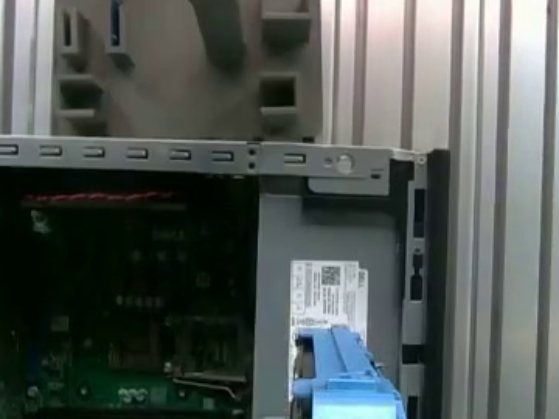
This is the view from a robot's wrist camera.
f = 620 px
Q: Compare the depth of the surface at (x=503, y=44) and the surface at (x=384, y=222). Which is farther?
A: surface at (x=503, y=44)
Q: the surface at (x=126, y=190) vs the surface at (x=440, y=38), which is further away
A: surface at (x=440, y=38)
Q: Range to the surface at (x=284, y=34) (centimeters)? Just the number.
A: 49.0
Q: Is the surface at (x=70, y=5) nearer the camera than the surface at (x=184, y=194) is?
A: No.
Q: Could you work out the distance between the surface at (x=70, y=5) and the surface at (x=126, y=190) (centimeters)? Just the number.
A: 23.1
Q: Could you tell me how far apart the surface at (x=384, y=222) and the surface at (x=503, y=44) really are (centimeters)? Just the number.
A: 26.2
